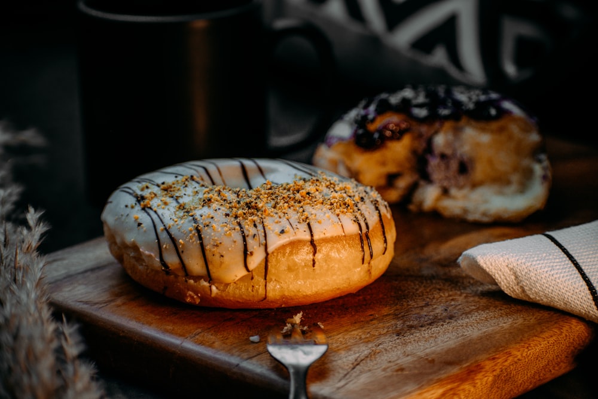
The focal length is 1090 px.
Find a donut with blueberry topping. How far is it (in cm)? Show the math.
Location: (443, 152)
Endpoints: (326, 134), (551, 170)
Apparent size = √((551 − 326)² + (170 − 134)²) = 228 px
Physical size ≈ 9.2 cm
Depth = focal length × physical size ÷ apparent size = 1090 × 9.2 ÷ 228 = 44.0 cm
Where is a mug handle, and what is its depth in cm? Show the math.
Location: (324, 75)
Endpoints: (305, 20), (311, 143)
Apparent size = √((311 − 305)² + (143 − 20)²) = 123 px
Physical size ≈ 5.2 cm
Depth = focal length × physical size ÷ apparent size = 1090 × 5.2 ÷ 123 = 46.1 cm
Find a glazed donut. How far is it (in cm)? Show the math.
Location: (249, 232)
Endpoints: (103, 228), (393, 237)
Apparent size = √((393 − 103)² + (237 − 228)²) = 290 px
Physical size ≈ 9.6 cm
Depth = focal length × physical size ÷ apparent size = 1090 × 9.6 ÷ 290 = 36.1 cm
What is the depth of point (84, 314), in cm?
36.2
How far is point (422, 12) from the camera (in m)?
0.558
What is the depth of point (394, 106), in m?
0.441
